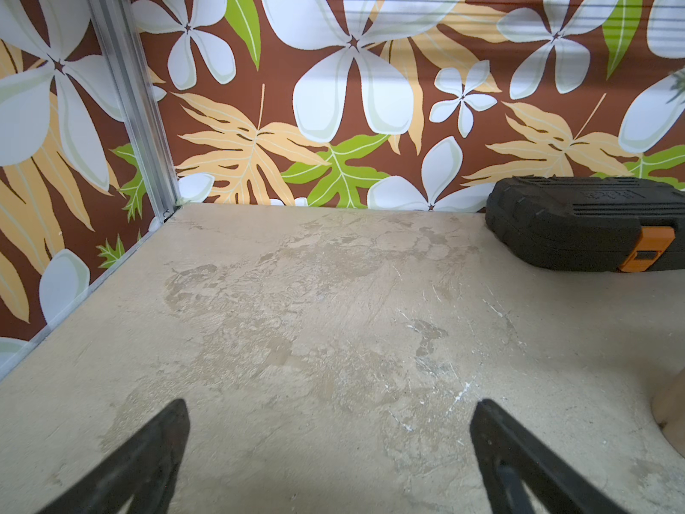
### From the camera, how far is the surface at (39, 406) in m?
0.205

### In three-dimensional space, how far apart are the surface at (385, 68) and the surface at (317, 99) in m?
0.107

### The surface at (385, 68) closer than the surface at (403, 480)?
no

### Say how far the surface at (655, 218) is from the surface at (647, 41). I need it in m.
0.246

